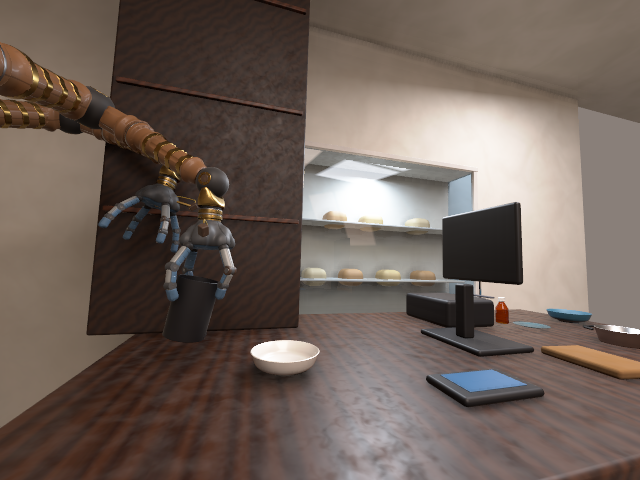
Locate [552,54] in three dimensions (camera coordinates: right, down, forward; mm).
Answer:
(1934, -1543, 2269)

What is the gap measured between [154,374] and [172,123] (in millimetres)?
923

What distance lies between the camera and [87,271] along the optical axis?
5.117 feet

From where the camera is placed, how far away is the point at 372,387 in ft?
2.065

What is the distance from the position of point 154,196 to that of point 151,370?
19.89 inches

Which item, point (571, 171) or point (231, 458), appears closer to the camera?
point (231, 458)

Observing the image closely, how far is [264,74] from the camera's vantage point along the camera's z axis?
1.215 m

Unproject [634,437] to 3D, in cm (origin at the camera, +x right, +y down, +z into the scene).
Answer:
(54.0, 33.9, 46.8)

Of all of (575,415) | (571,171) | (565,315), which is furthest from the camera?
(571,171)

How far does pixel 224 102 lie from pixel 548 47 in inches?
104.72

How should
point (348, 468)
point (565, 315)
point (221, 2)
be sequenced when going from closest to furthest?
1. point (348, 468)
2. point (221, 2)
3. point (565, 315)

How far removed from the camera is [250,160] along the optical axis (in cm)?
116.9

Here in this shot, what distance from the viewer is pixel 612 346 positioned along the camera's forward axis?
1037mm

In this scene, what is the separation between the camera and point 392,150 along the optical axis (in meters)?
2.186

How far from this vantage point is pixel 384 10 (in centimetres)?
192.2

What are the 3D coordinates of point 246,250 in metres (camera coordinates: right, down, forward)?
(-0.307, 0.044, 1.137)

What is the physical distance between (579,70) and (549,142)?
61.2 cm

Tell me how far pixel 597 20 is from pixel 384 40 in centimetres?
148.6

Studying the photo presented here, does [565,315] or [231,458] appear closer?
[231,458]

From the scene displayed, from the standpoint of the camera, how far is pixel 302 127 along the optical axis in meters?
1.246

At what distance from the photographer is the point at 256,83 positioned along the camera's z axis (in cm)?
120.2

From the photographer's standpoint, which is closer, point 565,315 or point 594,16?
point 565,315

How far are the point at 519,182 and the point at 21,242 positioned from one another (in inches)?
145.18
